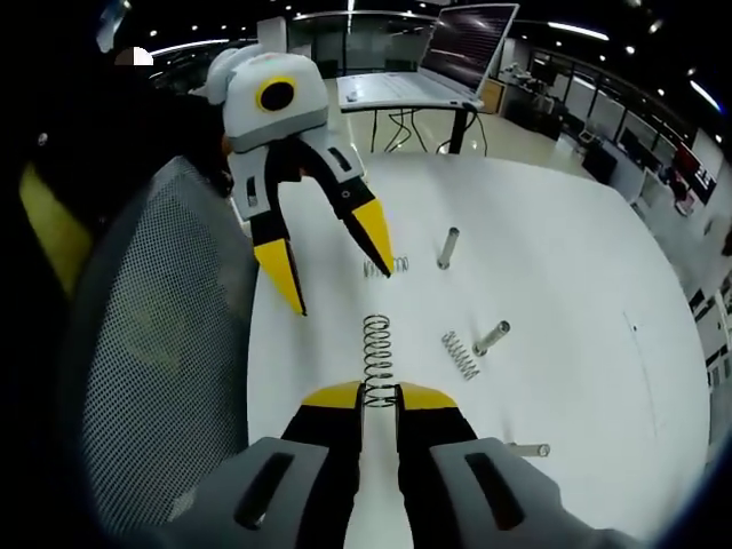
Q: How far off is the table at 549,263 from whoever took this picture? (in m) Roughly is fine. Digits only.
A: 0.31
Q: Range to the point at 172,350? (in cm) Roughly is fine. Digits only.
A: 16
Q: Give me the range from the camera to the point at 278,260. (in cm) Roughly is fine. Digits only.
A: 14
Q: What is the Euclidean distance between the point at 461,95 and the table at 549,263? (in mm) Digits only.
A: 350
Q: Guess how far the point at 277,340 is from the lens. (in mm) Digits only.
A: 236
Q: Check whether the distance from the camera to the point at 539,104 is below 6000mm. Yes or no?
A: yes
